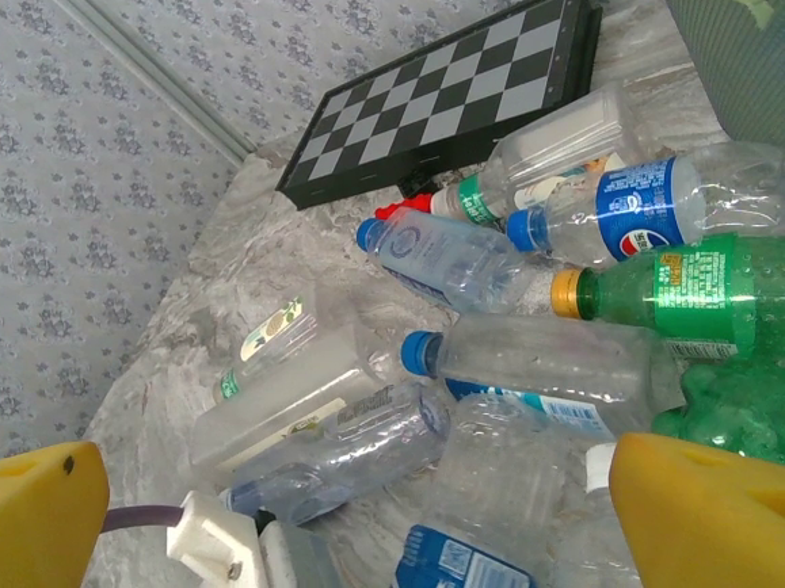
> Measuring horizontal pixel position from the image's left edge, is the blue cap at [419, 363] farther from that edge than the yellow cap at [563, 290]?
No
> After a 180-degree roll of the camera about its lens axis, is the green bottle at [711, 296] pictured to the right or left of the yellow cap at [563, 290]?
Left
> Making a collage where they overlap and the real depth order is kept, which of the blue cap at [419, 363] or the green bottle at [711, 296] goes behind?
The blue cap
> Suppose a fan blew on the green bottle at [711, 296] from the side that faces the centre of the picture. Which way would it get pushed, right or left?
Right
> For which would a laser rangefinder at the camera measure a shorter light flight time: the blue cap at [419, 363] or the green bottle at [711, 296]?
The green bottle
